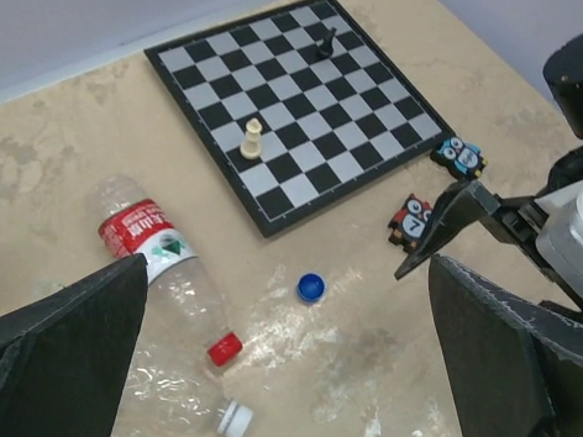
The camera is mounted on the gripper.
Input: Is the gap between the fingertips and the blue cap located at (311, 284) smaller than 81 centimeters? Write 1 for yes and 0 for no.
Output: 1
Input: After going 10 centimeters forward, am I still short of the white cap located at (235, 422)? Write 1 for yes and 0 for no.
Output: 0
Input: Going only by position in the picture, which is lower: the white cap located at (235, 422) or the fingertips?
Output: the white cap located at (235, 422)
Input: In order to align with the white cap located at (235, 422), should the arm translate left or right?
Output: left
